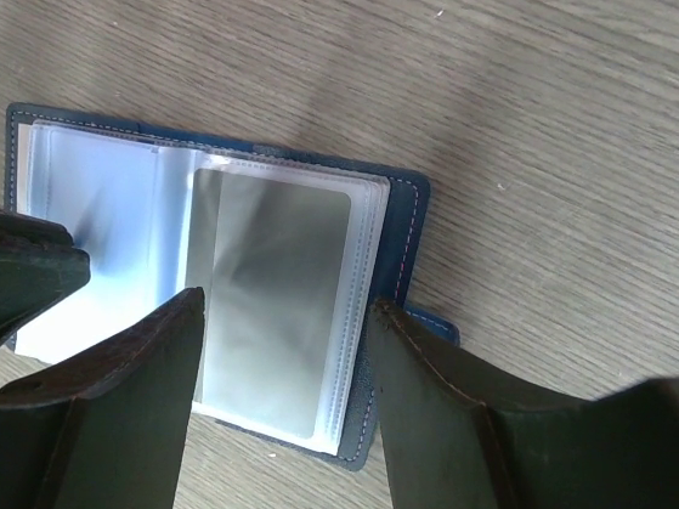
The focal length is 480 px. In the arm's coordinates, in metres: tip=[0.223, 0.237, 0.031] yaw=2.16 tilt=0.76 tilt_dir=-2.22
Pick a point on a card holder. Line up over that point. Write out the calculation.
Card holder: pixel (292, 238)
Going straight down, the gripper lands at: (292, 297)
Gap right in the image ~ 0.000 m
Gap up in the image ~ 0.020 m
Image right, in the arm's axes = (cos(yaw), sin(yaw)) = (cos(2.16), sin(2.16)) = (-0.556, 0.831)
Image up, in the arm's axes = (-sin(yaw), cos(yaw)) = (-0.831, -0.556)
Move = gap right * image right + gap up * image up = 0.000 * (-0.556, 0.831) + 0.020 * (-0.831, -0.556) = (-0.017, -0.011) m
New position = tip + move = (0.223, 0.237) + (-0.017, -0.011) = (0.206, 0.226) m
Length of the move = sqrt((-0.017)**2 + (-0.011)**2) = 0.02025 m
Already lined up (within 0.02 m)? 0.02025 >= 0.02, so no
